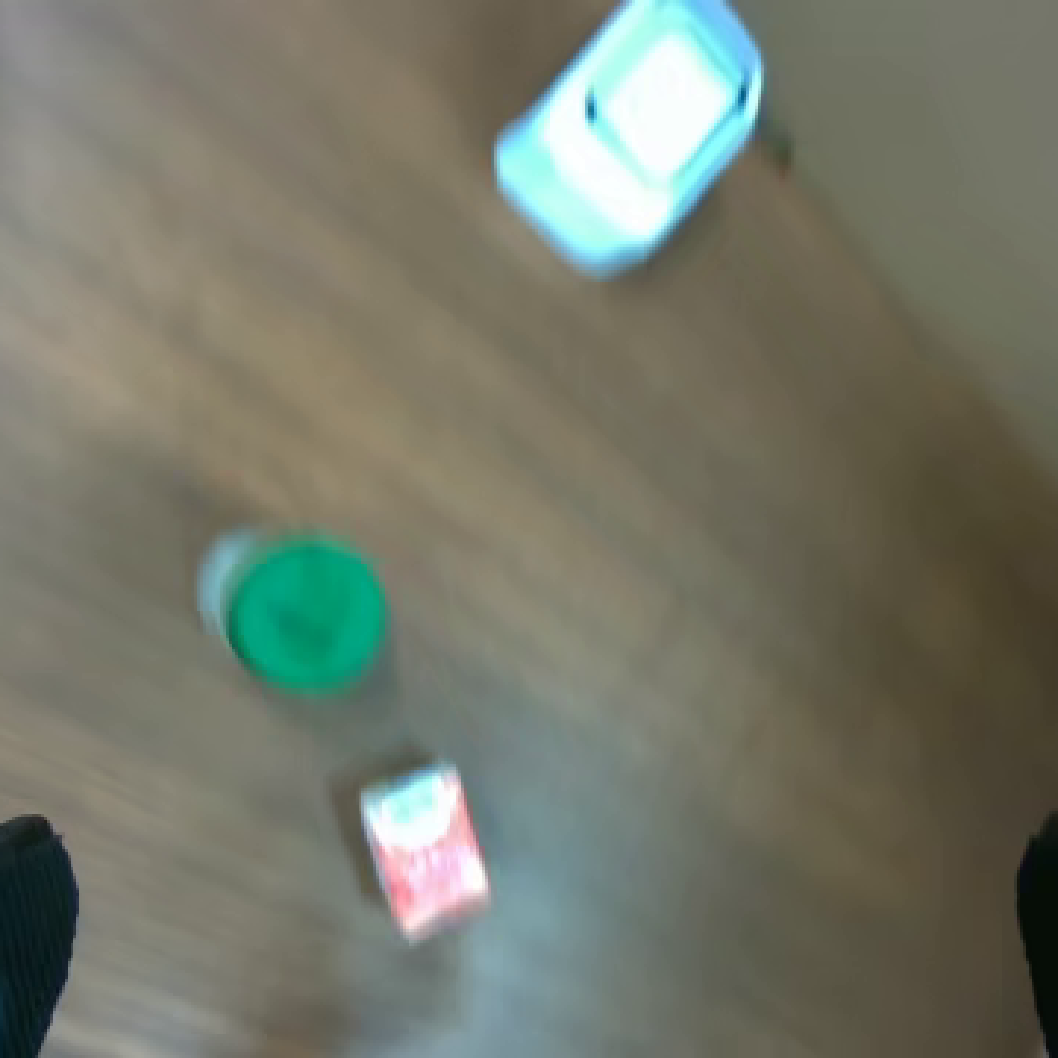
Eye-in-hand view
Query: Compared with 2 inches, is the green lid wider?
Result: yes
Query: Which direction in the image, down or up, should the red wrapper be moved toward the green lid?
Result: up
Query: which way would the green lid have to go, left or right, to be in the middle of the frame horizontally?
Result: right
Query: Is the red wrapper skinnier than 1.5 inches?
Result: no
